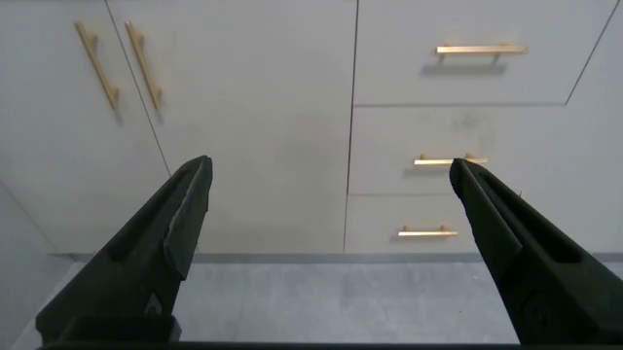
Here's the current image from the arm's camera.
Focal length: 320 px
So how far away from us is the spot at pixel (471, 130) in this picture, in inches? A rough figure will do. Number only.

23

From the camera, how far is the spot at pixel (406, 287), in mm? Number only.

844

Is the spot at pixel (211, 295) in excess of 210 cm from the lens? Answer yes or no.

no

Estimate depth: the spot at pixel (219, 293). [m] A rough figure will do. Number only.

0.89

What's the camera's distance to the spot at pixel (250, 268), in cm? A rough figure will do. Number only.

93

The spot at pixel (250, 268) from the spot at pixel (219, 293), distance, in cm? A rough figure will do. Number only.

11

